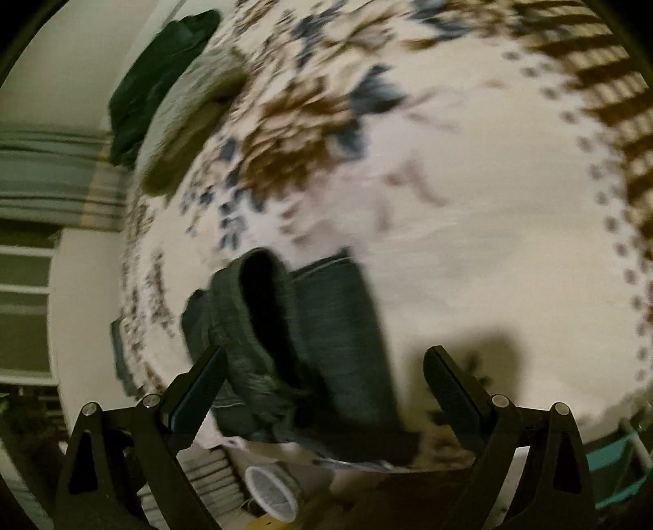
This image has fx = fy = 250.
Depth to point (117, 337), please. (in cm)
Looks like 76.4 cm.
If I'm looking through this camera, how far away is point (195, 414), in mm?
74 mm from the camera.
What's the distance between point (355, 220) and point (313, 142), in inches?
3.4 in or so.
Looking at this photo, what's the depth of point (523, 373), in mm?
Depth: 120 mm.
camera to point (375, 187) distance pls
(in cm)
17.0 cm from the camera.
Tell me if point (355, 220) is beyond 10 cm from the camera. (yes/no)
Yes.
